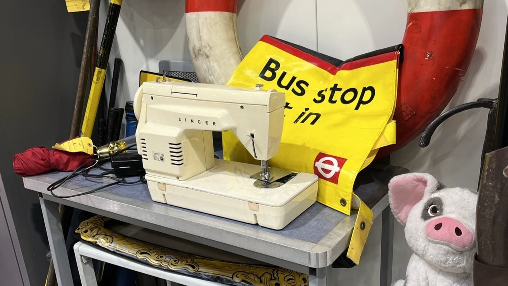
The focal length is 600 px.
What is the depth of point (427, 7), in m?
1.29
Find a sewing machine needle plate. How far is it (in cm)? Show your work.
Pixel: (272, 174)
Opposite edges: (250, 177), (292, 172)
Size in the image = sqrt((292 - 250)^2 + (177 - 172)^2) = 42 px
Actual size ≈ 9.2 cm
Depth = focal length * actual size / size in the image = 600 * 9.2 / 42 = 131.4 cm
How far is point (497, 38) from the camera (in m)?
1.36
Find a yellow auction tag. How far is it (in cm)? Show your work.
Pixel: (76, 145)
Opposite edges: (53, 146), (93, 145)
Size in the image = sqrt((93 - 53)^2 + (146 - 145)^2) = 40 px
Actual size ≈ 10.5 cm
Depth = focal length * actual size / size in the image = 600 * 10.5 / 40 = 157.5 cm
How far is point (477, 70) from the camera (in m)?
1.39
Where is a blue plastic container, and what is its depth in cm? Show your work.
Pixel: (130, 119)
Opposite edges: (129, 101), (131, 135)
Size in the image = sqrt((131 - 129)^2 + (135 - 101)^2) = 34 px
Actual size ≈ 10.8 cm
Depth = focal length * actual size / size in the image = 600 * 10.8 / 34 = 190.6 cm
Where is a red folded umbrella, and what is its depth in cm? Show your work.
Pixel: (47, 161)
Opposite edges: (12, 163), (92, 158)
Size in the image = sqrt((92 - 12)^2 + (163 - 158)^2) = 80 px
Actual size ≈ 20.8 cm
Depth = focal length * actual size / size in the image = 600 * 20.8 / 80 = 156.0 cm
